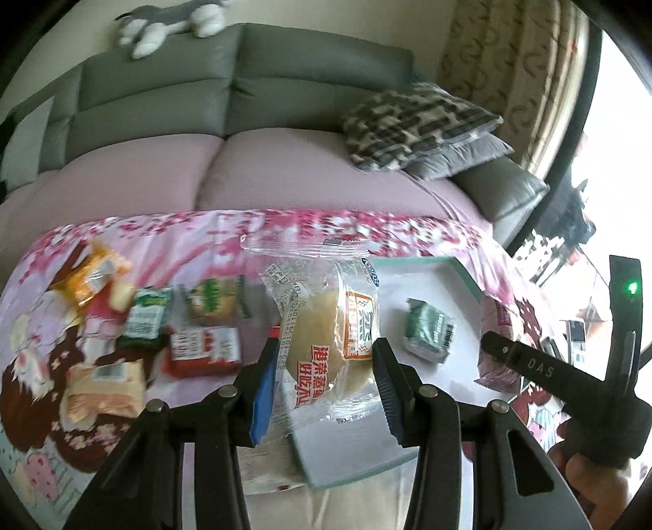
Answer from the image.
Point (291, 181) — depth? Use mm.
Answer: Roughly 484 mm from the viewpoint.
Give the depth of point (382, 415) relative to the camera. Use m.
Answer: It's roughly 0.210 m from the lens.
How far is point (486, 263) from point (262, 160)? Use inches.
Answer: I get 21.6 in.
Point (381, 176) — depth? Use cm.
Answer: The depth is 55.5 cm.
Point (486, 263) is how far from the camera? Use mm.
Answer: About 425 mm from the camera.
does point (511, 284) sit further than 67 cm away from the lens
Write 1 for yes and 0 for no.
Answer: 0
